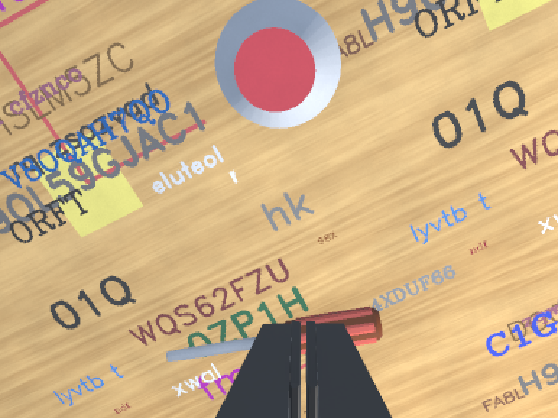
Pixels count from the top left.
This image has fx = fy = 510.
the screwdriver seen at x=354, y=320 depth along approach from the gripper tips (inches) = 8.5
EE-frame delta to the bottle seen at x=278, y=62 (inches) = 0.3 left, 1.7 up, 4.5 forward
end effector approach offset of the point at x=321, y=141 (inches) = 9.3
required lateral move for the screwdriver seen at x=354, y=320 = right
